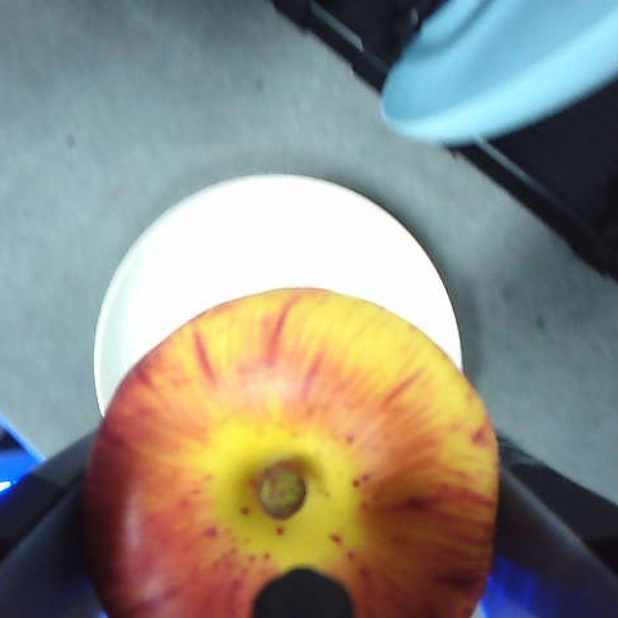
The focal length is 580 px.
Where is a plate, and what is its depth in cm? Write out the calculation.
Position in the image: (259, 246)
Endpoints: (102, 304), (432, 262)
Size in pixels = √((432 - 102)² + (304 - 262)²) = 333 px
Real size ≈ 18.5 cm
Depth = focal length × real size / size in pixels = 580 × 18.5 / 333 = 32.2 cm
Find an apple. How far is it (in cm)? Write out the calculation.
Position in the image: (290, 465)
Endpoints: (92, 453), (497, 453)
Size in pixels = 497 - 92 = 405 px
Real size ≈ 6.5 cm
Depth = focal length × real size / size in pixels = 580 × 6.5 / 405 = 9.3 cm
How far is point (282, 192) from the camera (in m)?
0.33
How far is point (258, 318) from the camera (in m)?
0.09
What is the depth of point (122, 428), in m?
0.09
